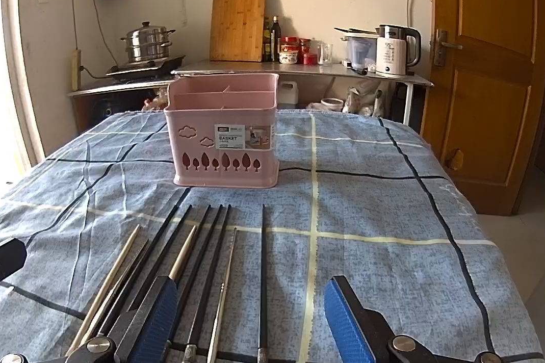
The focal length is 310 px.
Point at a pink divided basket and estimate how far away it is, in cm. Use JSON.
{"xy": [220, 118], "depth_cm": 38.4}
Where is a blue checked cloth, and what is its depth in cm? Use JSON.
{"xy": [362, 203], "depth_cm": 36.5}
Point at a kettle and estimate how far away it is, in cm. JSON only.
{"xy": [393, 58], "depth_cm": 114.1}
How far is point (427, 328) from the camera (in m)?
0.21
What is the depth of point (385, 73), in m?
1.20
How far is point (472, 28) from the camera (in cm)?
102.9
